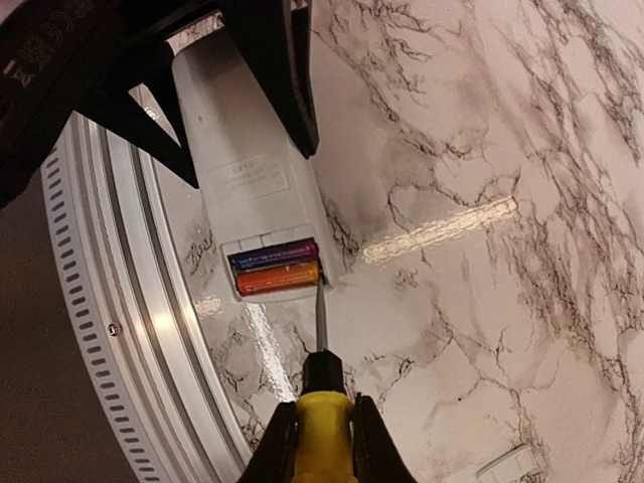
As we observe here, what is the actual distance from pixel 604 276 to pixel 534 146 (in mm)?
117

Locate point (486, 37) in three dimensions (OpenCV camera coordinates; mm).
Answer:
(136, -159, 219)

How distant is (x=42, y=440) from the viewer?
249 mm

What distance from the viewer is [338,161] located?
22.8 cm

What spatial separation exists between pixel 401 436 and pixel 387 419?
0.75 inches

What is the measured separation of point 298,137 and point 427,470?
0.820 feet

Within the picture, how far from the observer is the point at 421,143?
22.3cm

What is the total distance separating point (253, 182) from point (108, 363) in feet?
0.707

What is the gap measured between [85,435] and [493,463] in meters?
0.361

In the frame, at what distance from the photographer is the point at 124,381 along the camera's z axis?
24.0 cm

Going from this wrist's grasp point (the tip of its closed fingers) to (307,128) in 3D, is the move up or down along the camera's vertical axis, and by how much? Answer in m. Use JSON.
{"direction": "up", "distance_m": 0.095}

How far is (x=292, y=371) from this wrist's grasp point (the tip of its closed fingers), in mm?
141

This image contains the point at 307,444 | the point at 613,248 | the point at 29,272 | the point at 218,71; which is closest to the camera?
the point at 307,444

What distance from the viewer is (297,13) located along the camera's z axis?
0.399ft

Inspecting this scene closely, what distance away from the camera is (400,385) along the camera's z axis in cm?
22.0

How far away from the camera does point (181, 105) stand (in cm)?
14.5

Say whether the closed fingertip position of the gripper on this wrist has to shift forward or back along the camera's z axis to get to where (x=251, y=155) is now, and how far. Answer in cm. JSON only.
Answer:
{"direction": "forward", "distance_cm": 5.0}

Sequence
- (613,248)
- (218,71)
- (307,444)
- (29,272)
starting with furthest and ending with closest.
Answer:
(29,272) → (613,248) → (218,71) → (307,444)

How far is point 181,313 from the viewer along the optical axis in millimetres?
237

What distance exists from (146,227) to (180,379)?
0.387 feet

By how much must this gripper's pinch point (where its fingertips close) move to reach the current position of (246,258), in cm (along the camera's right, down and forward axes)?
(-3.4, -4.2, 6.6)

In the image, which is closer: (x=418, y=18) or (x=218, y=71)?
(x=218, y=71)

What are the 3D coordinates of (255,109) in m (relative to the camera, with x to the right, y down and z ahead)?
(-0.025, -0.055, 0.139)

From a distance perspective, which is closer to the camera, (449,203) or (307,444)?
(307,444)

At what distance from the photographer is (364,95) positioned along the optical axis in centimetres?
22.8

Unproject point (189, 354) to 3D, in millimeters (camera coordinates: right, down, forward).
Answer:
(-92, 85, 236)

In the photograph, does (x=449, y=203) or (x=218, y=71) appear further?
(x=449, y=203)
